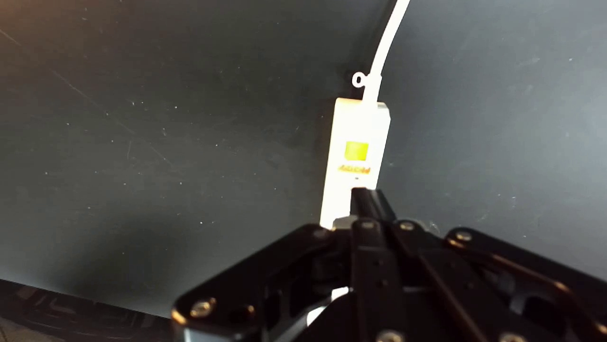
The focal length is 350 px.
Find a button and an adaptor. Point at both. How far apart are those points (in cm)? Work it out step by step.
Button: at (357, 151), depth ~ 33.3 cm
Adaptor: at (339, 190), depth ~ 35.6 cm
Gap across the image ~ 4.1 cm
Depth gap = 35.6 - 33.3 = 2.3 cm
Distance = sqrt(gap across the image**2 + depth gap**2) = sqrt(4.1**2 + 2.3**2) = 4.7 cm
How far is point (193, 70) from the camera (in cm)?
34.1
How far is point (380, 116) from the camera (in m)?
0.321
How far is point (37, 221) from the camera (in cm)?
46.1
